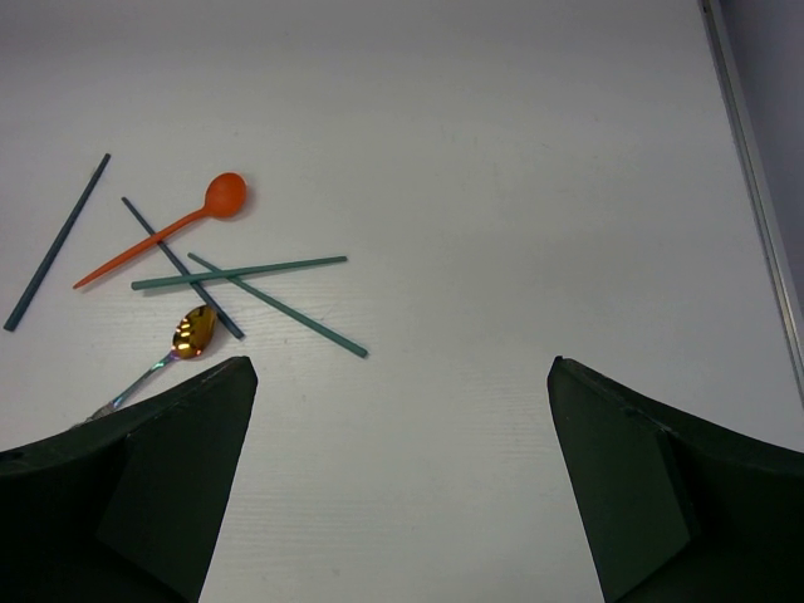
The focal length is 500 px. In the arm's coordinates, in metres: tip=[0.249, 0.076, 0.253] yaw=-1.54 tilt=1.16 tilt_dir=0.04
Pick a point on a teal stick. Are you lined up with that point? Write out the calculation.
Teal stick: pixel (258, 294)
Spot straight below the gripper: (410, 423)
Error right in the picture ≈ -0.132 m
Error up in the picture ≈ 0.109 m
Picture right, in the arm's axes = (cos(yaw), sin(yaw)) = (cos(-1.54), sin(-1.54)) = (0.031, -1.000)
Picture up, in the arm's axes = (-sin(yaw), cos(yaw)) = (1.000, 0.031)
Move = error right × picture right + error up × picture up = -0.132 × (0.031, -1.000) + 0.109 × (1.000, 0.031) = (0.105, 0.135) m
Target = tip + move = (0.249, 0.076) + (0.105, 0.135) = (0.354, 0.211) m
Length of the move = √(0.105² + 0.135²) = 0.171 m
Lined up (within 0.02 m)? 0.171 ≥ 0.02, so no
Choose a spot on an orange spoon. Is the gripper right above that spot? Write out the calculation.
Orange spoon: pixel (224, 197)
Spot straight below the gripper: (410, 423)
Error right in the picture ≈ -0.165 m
Error up in the picture ≈ 0.195 m
Picture right, in the arm's axes = (cos(yaw), sin(yaw)) = (cos(-1.54), sin(-1.54)) = (0.031, -1.000)
Picture up, in the arm's axes = (-sin(yaw), cos(yaw)) = (1.000, 0.031)
Move = error right × picture right + error up × picture up = -0.165 × (0.031, -1.000) + 0.195 × (1.000, 0.031) = (0.190, 0.171) m
Target = tip + move = (0.249, 0.076) + (0.190, 0.171) = (0.439, 0.247) m
Length of the move = √(0.190² + 0.171²) = 0.256 m
Lined up (within 0.02 m)? 0.256 ≥ 0.02, so no
